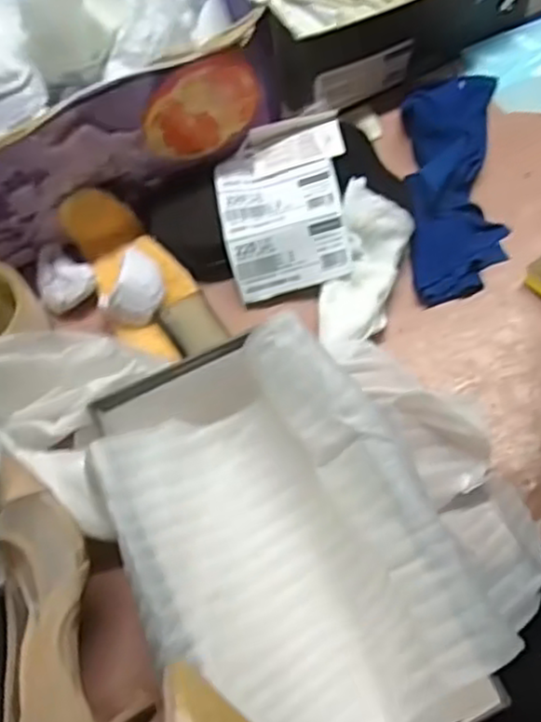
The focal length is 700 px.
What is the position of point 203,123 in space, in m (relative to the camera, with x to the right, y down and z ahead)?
(-0.053, -0.194, 0.613)

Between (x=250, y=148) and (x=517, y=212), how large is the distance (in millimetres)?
245

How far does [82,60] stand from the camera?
64.3cm

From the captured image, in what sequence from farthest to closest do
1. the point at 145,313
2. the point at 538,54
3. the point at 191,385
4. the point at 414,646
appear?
1. the point at 538,54
2. the point at 145,313
3. the point at 191,385
4. the point at 414,646

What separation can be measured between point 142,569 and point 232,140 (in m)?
0.39

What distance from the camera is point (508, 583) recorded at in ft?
1.54

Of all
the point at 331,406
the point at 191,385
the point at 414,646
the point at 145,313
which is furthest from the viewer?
the point at 145,313

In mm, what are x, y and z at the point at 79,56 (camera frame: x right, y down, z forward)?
(-158, -253, 641)

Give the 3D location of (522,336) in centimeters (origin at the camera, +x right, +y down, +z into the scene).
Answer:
(21.0, -2.0, 56.7)

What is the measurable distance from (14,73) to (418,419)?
425mm

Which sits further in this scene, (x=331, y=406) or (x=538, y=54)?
(x=538, y=54)

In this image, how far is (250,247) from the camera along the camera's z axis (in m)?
0.60

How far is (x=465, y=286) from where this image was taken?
23.40 inches

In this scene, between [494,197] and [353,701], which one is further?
[494,197]

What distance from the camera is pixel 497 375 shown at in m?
0.56

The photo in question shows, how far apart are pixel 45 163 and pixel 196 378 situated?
0.20 meters

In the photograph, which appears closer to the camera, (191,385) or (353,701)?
(353,701)

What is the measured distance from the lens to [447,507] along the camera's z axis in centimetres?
50.6

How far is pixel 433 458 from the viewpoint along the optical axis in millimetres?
511

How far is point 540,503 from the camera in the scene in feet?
1.65

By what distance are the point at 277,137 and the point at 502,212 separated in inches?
8.31

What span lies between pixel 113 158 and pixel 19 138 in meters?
0.08

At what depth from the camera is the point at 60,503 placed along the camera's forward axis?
1.576ft
